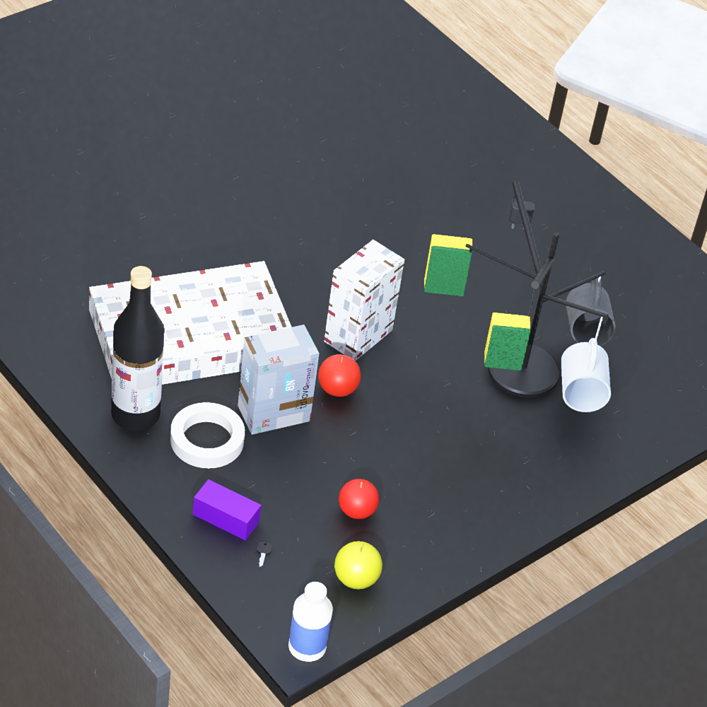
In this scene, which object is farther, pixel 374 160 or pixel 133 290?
pixel 374 160

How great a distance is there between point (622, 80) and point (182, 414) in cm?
162.3

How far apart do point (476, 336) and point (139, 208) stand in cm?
62.5

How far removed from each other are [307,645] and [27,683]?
431 millimetres

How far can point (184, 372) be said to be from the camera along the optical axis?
3.140 meters

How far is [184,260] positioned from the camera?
131.60 inches

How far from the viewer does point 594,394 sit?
10.385 ft

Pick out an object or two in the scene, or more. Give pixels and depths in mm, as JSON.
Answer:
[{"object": "key", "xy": [264, 551], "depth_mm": 2931}, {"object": "mug", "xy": [585, 377], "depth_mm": 3099}]

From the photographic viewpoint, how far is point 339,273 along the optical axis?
3.126 meters

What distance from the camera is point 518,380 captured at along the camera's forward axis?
10.541ft

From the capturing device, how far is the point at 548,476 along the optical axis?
10.157 feet

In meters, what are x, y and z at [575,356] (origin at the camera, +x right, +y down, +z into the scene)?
(0.349, 0.005, 3.141)

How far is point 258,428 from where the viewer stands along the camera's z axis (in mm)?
3085

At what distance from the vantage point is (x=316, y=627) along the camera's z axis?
108.32 inches

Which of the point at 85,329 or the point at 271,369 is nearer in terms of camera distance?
the point at 271,369

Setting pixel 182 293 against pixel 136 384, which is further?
pixel 182 293

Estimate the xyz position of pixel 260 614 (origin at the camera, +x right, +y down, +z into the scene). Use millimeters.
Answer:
(-133, 374, 2856)

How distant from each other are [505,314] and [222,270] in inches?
20.17
